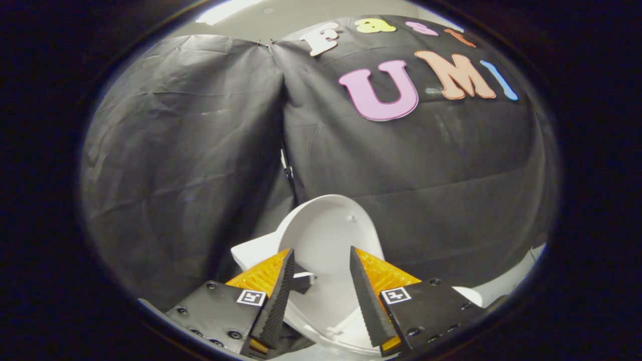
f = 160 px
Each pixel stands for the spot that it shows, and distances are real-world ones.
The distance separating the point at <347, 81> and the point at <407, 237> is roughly 78.9 centimetres.
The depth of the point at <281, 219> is 64.1 centimetres.
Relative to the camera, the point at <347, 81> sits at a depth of 56.3 centimetres.
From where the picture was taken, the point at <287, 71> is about 64.0 centimetres away.
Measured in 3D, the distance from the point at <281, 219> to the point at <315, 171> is 27.3 centimetres.
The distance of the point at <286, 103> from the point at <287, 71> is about 23.8 centimetres.
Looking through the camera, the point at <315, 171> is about 69.5 centimetres away.
